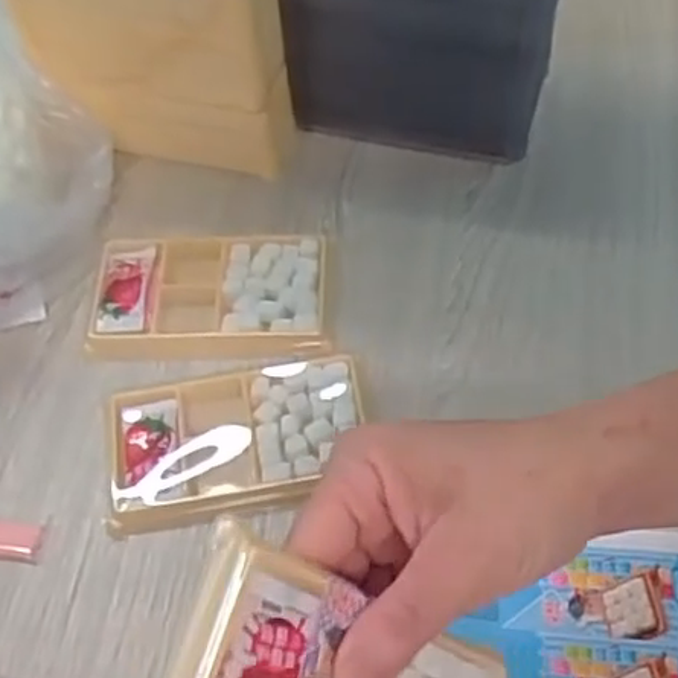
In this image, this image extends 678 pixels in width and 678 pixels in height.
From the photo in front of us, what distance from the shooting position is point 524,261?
0.524 meters

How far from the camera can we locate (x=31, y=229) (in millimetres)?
510

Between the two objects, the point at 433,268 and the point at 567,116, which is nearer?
the point at 433,268

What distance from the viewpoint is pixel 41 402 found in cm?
49.2

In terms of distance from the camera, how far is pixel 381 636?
0.264 meters

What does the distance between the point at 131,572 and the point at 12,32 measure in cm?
31.6

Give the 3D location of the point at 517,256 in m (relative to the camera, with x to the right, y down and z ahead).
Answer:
(0.102, -0.046, 0.526)

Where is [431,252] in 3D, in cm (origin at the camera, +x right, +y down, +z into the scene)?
(5.3, -4.8, 52.1)

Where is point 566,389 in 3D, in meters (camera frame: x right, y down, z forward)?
(0.119, 0.027, 0.478)

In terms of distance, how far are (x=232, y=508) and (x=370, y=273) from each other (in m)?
0.154

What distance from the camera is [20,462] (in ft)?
1.553

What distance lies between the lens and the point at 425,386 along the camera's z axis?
0.478 meters

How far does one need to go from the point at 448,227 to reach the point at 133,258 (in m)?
0.181

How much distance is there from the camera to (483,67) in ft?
1.660

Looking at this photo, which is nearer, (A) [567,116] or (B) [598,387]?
(B) [598,387]

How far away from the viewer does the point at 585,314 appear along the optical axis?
1.661 feet

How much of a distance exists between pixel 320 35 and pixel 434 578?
35.0 centimetres

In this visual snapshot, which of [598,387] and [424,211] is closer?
[598,387]

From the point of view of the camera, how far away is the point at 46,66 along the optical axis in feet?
1.794

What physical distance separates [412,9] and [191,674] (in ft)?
1.201

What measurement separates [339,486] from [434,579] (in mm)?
41
